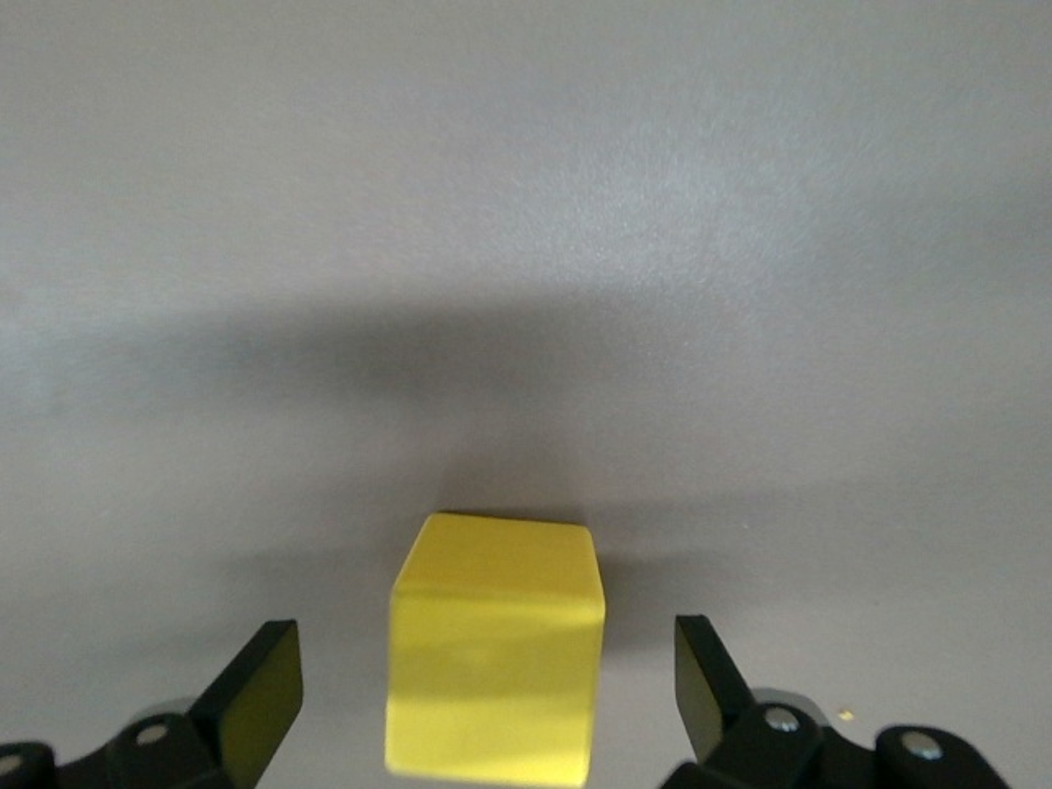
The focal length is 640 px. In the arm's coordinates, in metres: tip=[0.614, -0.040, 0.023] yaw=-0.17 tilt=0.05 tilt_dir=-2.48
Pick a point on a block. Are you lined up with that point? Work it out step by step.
Block: pixel (492, 658)
Spot straight below the gripper: (488, 628)
Error right in the image ≈ 0.002 m
Error up in the image ≈ 0.004 m
Image right, in the arm's axes = (cos(yaw), sin(yaw)) = (cos(-0.17), sin(-0.17)) = (0.986, -0.169)
Image up, in the arm's axes = (-sin(yaw), cos(yaw)) = (0.169, 0.986)
Move = error right × image right + error up × image up = 0.002 × (0.986, -0.169) + 0.004 × (0.169, 0.986) = (0.003, 0.004) m
New position = tip + move = (0.614, -0.040) + (0.003, 0.004) = (0.617, -0.036) m
Distance to move = √(0.003² + 0.004²) = 0.005 m
Lined up (within 0.02 m)? 0.005 < 0.02, so yes
